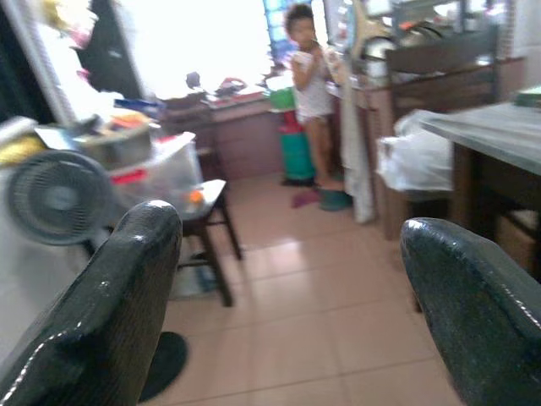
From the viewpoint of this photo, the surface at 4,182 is 91.8 cm away.
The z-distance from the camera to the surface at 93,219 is 92.2 cm.
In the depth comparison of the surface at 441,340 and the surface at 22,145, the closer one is the surface at 441,340.
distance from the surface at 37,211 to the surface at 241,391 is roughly 72.4 cm
